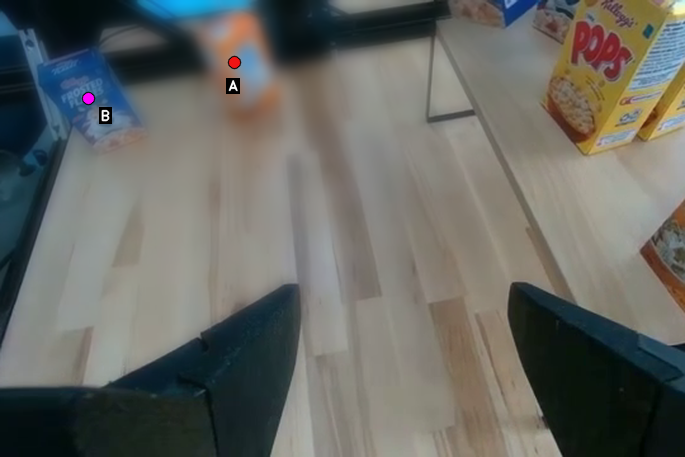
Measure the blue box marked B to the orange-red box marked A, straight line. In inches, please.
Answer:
7.5
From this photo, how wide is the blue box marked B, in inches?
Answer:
3.2
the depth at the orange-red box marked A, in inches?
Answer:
21.3
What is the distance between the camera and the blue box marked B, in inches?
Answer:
20.5
